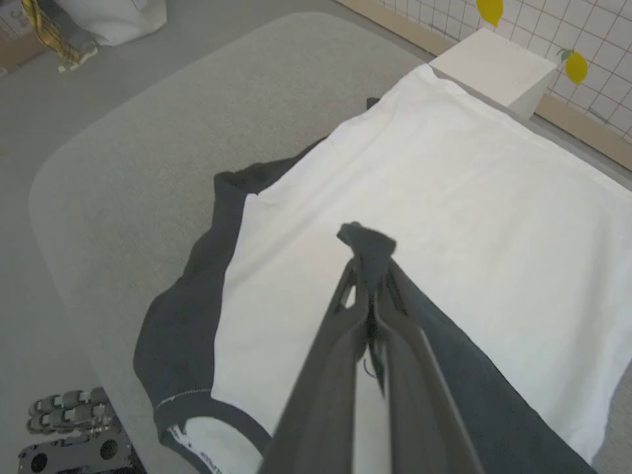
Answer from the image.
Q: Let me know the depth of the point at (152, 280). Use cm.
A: 32.1
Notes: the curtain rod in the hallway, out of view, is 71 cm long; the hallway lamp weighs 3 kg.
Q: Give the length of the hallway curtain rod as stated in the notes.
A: The hallway curtain rod is 71 cm long.
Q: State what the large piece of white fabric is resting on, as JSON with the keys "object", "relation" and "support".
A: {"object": "white fabric", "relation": "on", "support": "grey table"}
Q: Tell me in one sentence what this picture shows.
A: A gripper is over a table with white and dark grey fabric spread across it.
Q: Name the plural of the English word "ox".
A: Oxen
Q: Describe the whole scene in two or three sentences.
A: A pale grey table with a rounded corner has white and dark grey fabric lying on it, with a gripper reaching in from the bottom. A white block-shaped object sits near a grid-patterned surface decorated with yellow lemons. Part of a metal mechanism shows at the lower left, and a white bag-like item is at the upper left.
